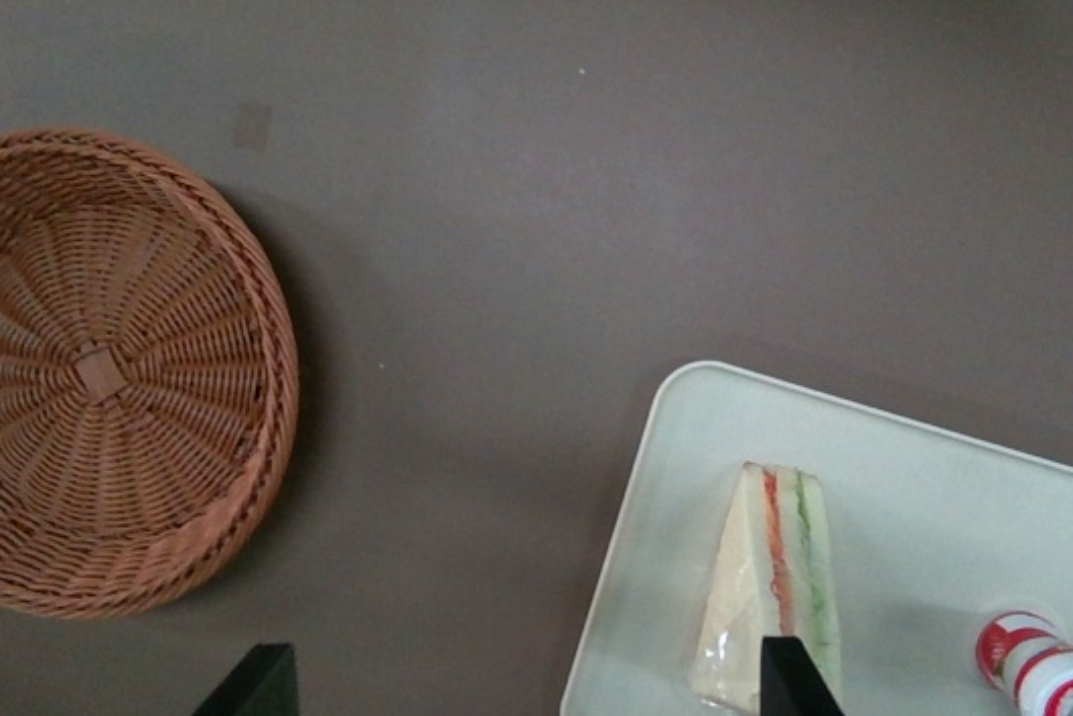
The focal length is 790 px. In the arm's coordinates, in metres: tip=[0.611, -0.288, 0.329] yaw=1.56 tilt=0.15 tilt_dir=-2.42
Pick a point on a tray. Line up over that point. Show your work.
Tray: pixel (956, 528)
Where the gripper would land: (612, 415)
Error right in the picture: about 0.207 m
Error up in the picture: about -0.069 m
Picture right, in the arm's axes = (cos(yaw), sin(yaw)) = (cos(1.56), sin(1.56)) = (0.011, 1.000)
Picture up, in the arm's axes = (-sin(yaw), cos(yaw)) = (-1.000, 0.011)
Move = error right * picture right + error up * picture up = 0.207 * (0.011, 1.000) + (-0.069) * (-1.000, 0.011) = (0.071, 0.206) m
New position = tip + move = (0.611, -0.288) + (0.071, 0.206) = (0.682, -0.082) m
Length of the move = sqrt(0.071^2 + 0.206^2) = 0.218 m
Already lined up (within 0.02 m)? 0.218 >= 0.02, so no
